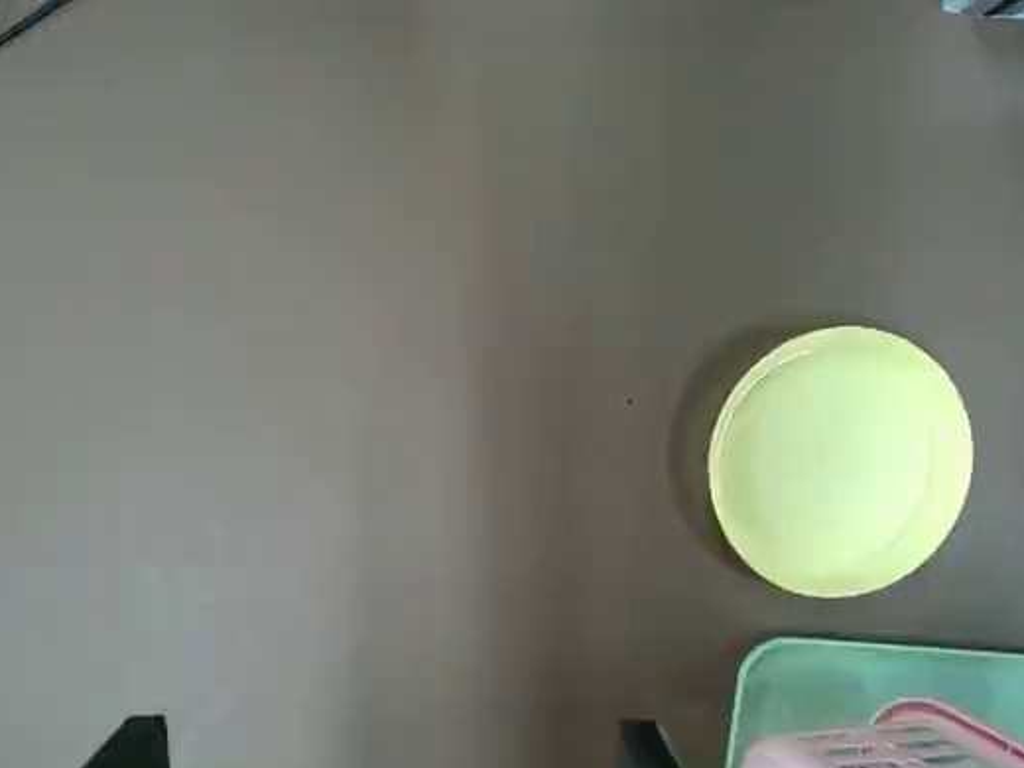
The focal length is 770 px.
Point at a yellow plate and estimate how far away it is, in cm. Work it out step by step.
Position in the image: (839, 463)
Edges: (840, 327), (840, 595)
Size in the image = 595 - 327 = 268 px
Actual size ≈ 18.4 cm
Distance = focal length * actual size / size in the image = 770 * 18.4 / 268 = 52.9 cm
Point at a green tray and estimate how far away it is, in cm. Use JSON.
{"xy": [800, 684], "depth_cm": 54.8}
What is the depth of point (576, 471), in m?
0.528
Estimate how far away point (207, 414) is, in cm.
51.4
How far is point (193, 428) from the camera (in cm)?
51.5
